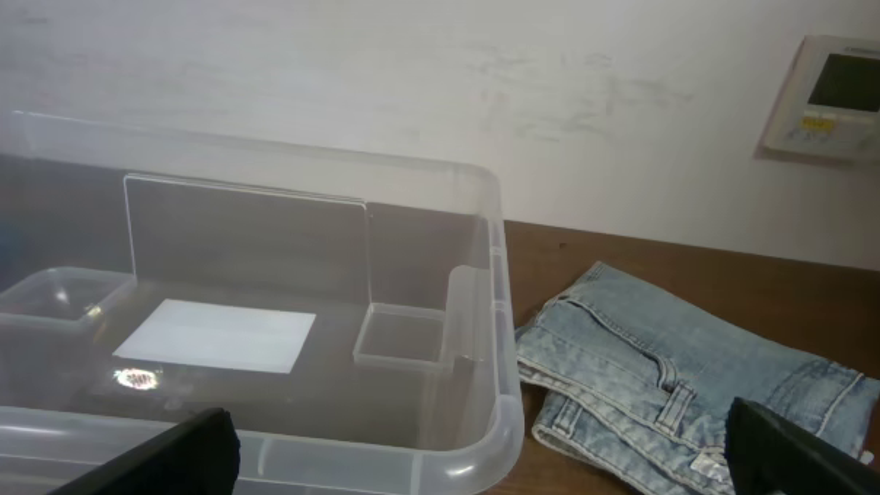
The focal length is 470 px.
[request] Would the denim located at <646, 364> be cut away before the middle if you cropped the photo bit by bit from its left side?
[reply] no
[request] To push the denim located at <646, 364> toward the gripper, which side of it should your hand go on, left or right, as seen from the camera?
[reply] right
